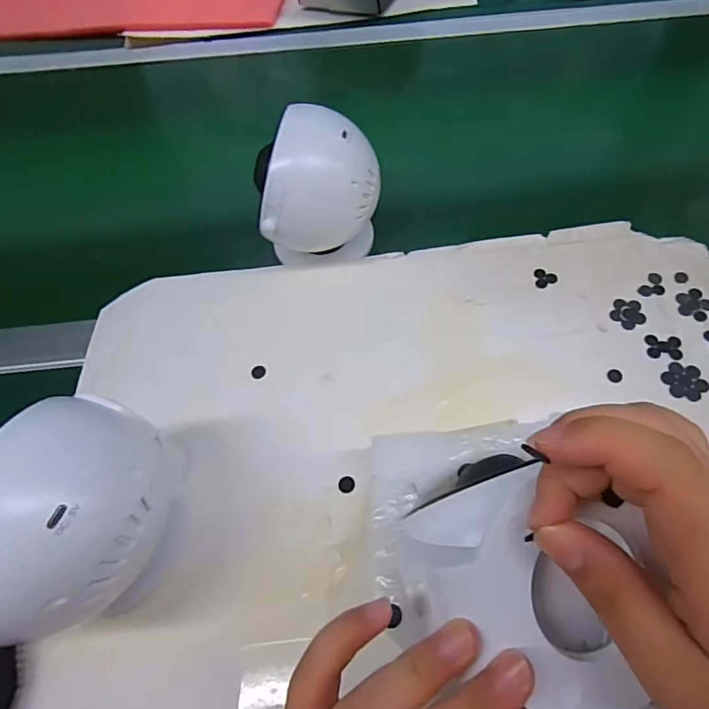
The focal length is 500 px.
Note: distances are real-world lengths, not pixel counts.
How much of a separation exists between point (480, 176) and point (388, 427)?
37.29 inches

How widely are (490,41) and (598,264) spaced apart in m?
0.837

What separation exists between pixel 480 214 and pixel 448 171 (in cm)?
12.9

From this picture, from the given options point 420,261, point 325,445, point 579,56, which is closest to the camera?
point 325,445

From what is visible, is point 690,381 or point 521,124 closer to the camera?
point 690,381

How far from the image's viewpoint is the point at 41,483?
0.773 feet

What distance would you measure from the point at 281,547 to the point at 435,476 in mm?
106

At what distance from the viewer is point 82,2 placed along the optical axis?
73.9 centimetres

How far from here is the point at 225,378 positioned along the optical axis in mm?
388

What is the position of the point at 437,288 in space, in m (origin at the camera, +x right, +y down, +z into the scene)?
(0.068, -0.054, 0.390)

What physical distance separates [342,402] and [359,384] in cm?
1.7

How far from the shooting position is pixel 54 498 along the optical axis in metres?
0.235

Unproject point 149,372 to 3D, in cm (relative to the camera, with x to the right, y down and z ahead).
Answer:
(-15.1, 1.1, 40.2)

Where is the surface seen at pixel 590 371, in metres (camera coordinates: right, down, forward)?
(0.172, 0.012, 0.345)

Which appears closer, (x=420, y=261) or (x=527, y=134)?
(x=420, y=261)

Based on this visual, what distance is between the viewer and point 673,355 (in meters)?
0.337

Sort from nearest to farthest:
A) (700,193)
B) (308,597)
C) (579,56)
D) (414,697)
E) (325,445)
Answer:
(414,697)
(308,597)
(325,445)
(700,193)
(579,56)

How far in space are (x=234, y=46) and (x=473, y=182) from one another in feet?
2.056

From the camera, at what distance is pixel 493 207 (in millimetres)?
1142

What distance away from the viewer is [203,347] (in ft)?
1.320

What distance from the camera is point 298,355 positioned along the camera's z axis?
381 millimetres

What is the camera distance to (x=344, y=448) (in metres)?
0.346

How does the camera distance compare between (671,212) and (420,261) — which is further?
(671,212)
